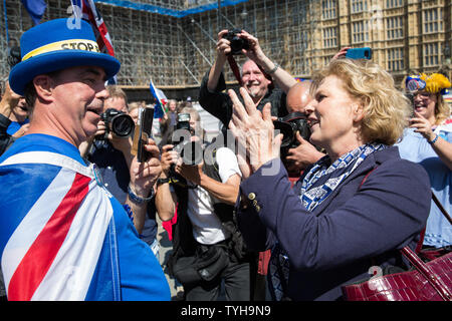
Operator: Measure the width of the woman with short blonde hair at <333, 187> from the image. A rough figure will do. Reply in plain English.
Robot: The physical width of the woman with short blonde hair at <333, 187> comes out to 0.5 metres.
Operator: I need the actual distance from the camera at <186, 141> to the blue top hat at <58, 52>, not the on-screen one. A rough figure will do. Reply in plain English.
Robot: The real-world distance between the camera at <186, 141> and the blue top hat at <58, 52> is approximately 0.8 metres.
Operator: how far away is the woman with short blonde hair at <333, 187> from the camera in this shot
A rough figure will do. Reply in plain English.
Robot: The camera's distance to the woman with short blonde hair at <333, 187> comes out to 1.3 metres.
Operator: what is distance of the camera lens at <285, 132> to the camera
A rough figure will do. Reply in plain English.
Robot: Along the camera's viewing axis, the camera lens at <285, 132> is 1.4 metres out.
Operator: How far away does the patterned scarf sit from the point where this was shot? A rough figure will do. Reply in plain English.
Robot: The distance between the lens and the patterned scarf is 1.4 metres.
